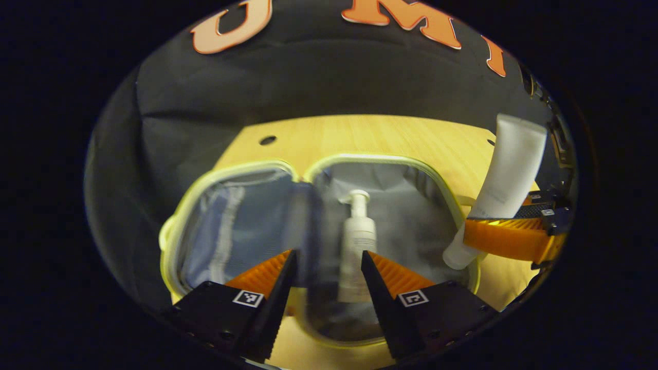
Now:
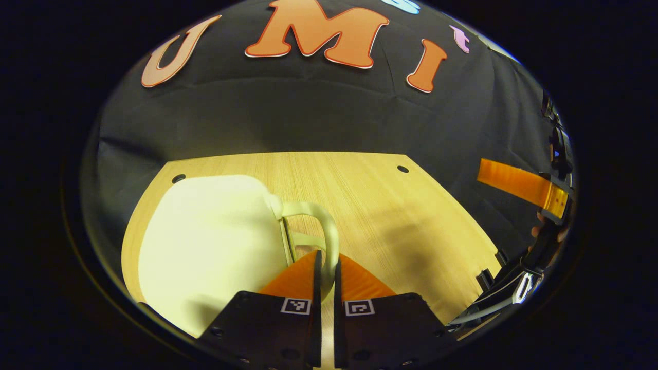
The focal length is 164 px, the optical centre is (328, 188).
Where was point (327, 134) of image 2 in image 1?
[428, 101]
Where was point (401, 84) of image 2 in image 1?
[484, 66]
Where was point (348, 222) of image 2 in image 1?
[462, 187]
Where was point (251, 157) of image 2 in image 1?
[353, 118]
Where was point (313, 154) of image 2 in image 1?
[414, 120]
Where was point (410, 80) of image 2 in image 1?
[489, 64]
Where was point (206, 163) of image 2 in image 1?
[299, 124]
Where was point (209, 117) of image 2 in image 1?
[306, 76]
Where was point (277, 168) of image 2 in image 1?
[387, 130]
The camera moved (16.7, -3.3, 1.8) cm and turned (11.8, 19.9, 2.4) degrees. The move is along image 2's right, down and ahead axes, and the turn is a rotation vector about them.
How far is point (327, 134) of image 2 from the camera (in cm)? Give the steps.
In image 1: (428, 101)
Lens distortion: too large to triangulate
Depth ≈ 55.7 cm
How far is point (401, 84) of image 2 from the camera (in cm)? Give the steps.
In image 1: (484, 66)
Lens distortion: too large to triangulate
Depth ≈ 43.6 cm
